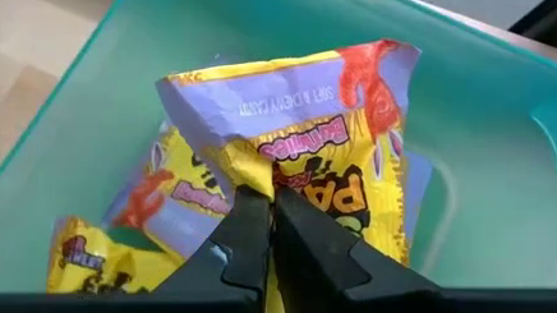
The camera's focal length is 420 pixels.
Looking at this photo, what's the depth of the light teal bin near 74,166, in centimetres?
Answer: 16.1cm
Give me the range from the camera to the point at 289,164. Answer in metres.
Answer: 0.102m
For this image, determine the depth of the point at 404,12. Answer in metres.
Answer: 0.119m
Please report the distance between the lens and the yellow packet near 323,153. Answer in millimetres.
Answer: 105mm
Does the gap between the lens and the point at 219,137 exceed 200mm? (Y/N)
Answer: N
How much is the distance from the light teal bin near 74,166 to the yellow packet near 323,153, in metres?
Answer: 0.109m
